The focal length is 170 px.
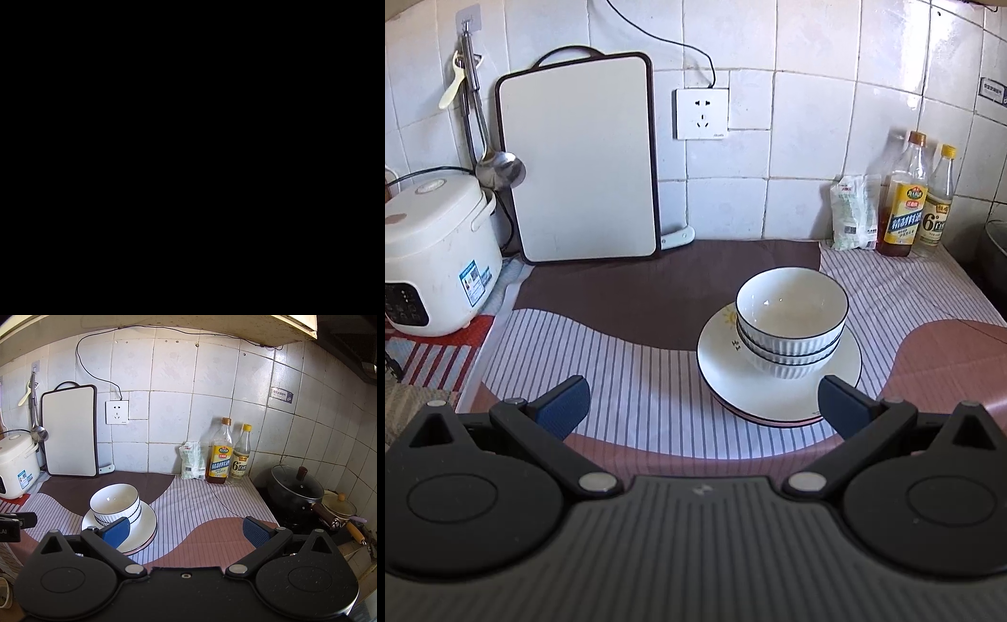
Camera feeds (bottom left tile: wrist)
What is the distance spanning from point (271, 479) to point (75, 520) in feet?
2.300

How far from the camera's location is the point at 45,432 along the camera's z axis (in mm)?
526

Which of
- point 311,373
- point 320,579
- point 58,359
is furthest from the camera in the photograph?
point 311,373

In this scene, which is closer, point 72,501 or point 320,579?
point 320,579

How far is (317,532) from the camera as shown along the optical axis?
0.242ft

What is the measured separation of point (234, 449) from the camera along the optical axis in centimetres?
66.7

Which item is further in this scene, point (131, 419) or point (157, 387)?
point (131, 419)

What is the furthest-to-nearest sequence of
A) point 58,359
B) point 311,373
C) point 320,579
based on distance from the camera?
point 311,373, point 58,359, point 320,579

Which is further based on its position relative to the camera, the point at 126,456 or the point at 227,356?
the point at 126,456

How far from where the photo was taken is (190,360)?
20.09 inches

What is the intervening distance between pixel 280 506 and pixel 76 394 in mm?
867

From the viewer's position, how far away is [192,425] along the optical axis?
2.115ft

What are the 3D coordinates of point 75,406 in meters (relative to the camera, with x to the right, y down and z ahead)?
(-0.417, -0.266, 0.525)

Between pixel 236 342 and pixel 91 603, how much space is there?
714 millimetres

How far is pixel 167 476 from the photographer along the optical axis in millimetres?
721

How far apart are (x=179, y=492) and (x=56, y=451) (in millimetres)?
545

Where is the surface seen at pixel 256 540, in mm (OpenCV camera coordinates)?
(48, 43, 106)

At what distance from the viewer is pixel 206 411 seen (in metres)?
0.619

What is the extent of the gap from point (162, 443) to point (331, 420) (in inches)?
34.20

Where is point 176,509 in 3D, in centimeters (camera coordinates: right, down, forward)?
(-2.9, 10.3, 55.2)

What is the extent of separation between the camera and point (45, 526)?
397 millimetres

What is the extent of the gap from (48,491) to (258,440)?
890mm

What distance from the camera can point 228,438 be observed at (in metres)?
0.637
